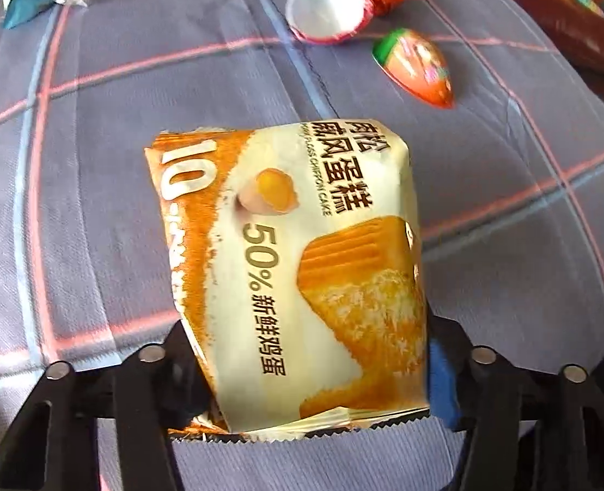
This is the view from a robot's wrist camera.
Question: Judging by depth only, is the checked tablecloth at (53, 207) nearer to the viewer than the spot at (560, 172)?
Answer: Yes

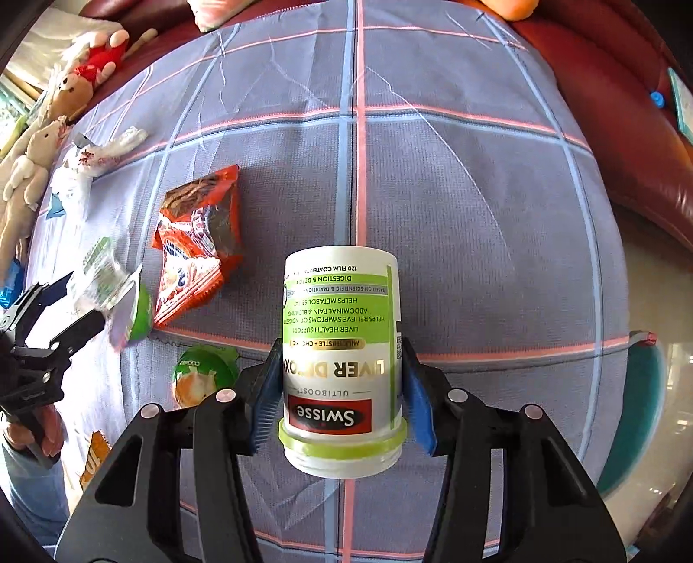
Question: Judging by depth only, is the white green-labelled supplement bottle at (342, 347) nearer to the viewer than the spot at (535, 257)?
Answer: Yes

